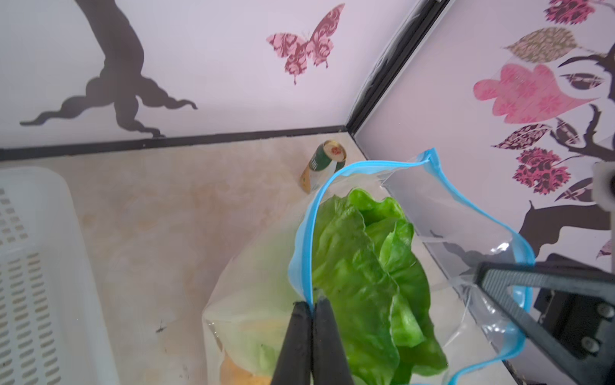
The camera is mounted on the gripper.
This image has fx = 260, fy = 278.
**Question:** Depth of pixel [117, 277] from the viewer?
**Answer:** 36.1 centimetres

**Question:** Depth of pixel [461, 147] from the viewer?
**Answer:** 60.2 centimetres

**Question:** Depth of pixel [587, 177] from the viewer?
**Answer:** 44.9 centimetres

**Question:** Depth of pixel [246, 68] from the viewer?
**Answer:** 51.2 centimetres

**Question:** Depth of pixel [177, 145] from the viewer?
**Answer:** 53.1 centimetres

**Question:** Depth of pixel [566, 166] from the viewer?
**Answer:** 46.7 centimetres

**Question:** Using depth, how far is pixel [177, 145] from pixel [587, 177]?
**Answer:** 77.5 centimetres

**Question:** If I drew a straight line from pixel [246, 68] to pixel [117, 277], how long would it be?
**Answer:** 40.1 centimetres

